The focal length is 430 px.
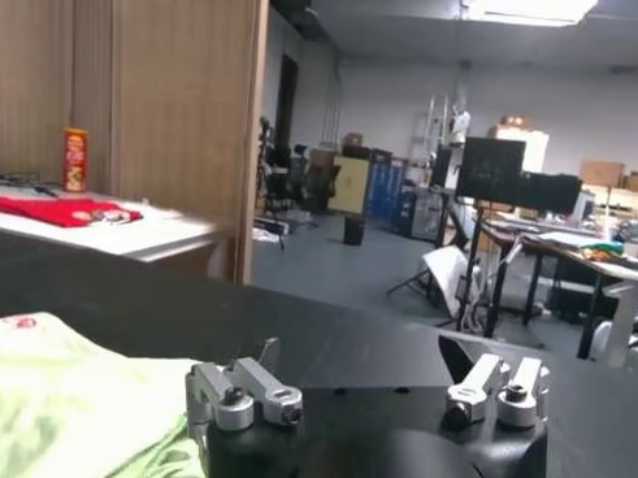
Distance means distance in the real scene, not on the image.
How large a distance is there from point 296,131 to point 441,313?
17.912ft

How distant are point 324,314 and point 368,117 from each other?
742.0cm

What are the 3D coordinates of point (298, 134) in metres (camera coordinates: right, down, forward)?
(-0.371, -1.910, 7.888)

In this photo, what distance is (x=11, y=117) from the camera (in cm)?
185.4

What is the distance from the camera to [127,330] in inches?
20.49

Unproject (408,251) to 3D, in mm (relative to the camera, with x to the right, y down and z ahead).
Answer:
(1160, 160, 5464)

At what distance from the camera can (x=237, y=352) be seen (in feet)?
1.640

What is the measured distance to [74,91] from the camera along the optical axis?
1929 millimetres

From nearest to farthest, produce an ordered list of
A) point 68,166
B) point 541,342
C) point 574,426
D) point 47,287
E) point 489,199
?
point 574,426
point 47,287
point 68,166
point 489,199
point 541,342

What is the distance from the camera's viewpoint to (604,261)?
4.865 ft

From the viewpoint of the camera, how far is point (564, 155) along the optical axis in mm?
6950

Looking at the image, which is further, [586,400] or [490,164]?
[490,164]

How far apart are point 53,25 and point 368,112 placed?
6275 millimetres

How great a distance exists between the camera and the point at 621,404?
0.477 metres

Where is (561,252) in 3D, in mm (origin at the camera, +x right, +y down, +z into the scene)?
(1009, 56, 1715)

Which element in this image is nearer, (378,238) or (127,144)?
(127,144)

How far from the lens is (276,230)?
5.276m

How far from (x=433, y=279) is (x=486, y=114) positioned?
4776 millimetres

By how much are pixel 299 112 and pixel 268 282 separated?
5057 millimetres

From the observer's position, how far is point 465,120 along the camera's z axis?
371.6 cm

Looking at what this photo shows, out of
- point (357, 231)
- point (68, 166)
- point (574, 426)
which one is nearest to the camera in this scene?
point (574, 426)

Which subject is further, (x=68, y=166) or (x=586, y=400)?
(x=68, y=166)

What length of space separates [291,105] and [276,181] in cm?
200.7
